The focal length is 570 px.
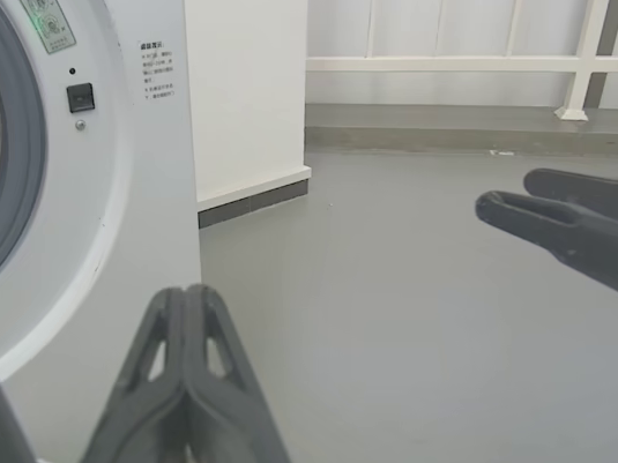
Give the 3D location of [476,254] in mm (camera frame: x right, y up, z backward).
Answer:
(336, -50, -1233)

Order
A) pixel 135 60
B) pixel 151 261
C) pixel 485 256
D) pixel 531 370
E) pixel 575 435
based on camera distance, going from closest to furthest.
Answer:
pixel 135 60 < pixel 151 261 < pixel 575 435 < pixel 531 370 < pixel 485 256

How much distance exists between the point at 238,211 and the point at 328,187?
286mm

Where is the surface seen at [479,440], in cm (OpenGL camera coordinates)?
(22.2, -27.8, -77.5)

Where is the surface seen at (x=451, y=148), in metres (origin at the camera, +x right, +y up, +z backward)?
(0.419, 0.248, -1.828)

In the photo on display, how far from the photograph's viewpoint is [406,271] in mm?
1164

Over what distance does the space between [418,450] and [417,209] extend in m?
0.761

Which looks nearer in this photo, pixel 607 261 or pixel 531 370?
pixel 607 261

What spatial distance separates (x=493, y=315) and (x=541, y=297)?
0.118 metres

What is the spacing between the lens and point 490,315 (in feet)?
3.409

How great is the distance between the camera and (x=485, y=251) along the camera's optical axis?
1251 mm

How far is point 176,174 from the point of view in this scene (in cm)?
52.0

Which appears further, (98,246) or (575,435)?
(575,435)

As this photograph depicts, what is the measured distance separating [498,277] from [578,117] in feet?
3.524

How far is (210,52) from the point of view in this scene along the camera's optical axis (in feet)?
3.838

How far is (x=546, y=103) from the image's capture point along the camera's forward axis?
2030 mm

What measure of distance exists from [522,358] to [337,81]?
1.357 meters

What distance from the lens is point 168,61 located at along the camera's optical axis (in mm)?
475

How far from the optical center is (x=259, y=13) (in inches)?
47.84

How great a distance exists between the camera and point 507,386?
2.870 ft

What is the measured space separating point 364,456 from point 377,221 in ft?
2.309

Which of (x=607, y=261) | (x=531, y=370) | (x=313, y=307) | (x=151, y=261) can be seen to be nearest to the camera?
(x=607, y=261)
